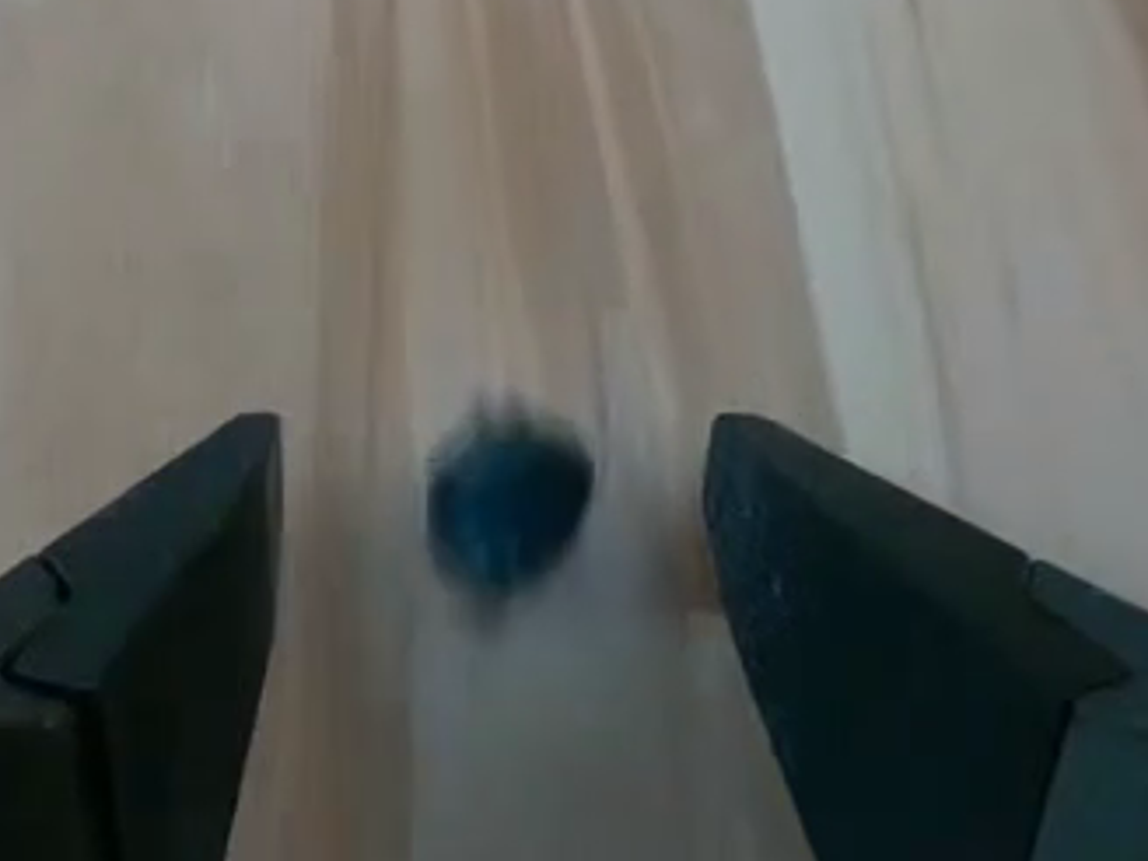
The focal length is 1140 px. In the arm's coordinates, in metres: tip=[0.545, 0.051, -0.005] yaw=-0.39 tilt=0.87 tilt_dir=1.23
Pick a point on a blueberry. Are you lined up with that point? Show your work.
Blueberry: pixel (512, 470)
Where the gripper would land if lowered vertically: (519, 473)
Gap right in the picture ≈ -0.001 m
Gap up in the picture ≈ -0.003 m
Picture right, in the arm's axes = (cos(yaw), sin(yaw)) = (cos(-0.39), sin(-0.39)) = (0.925, -0.380)
Picture up, in the arm's axes = (-sin(yaw), cos(yaw)) = (0.380, 0.925)
Move = gap right * picture right + gap up * picture up = -0.001 * (0.925, -0.380) + (-0.003) * (0.380, 0.925) = (-0.002, -0.002) m
Goal = tip + move = (0.545, 0.051) + (-0.002, -0.002) = (0.543, 0.049) m
Length of the move = sqrt((-0.002)^2 + (-0.002)^2) = 0.003 m
Lined up (within 0.02 m)? 0.003 < 0.02, so yes
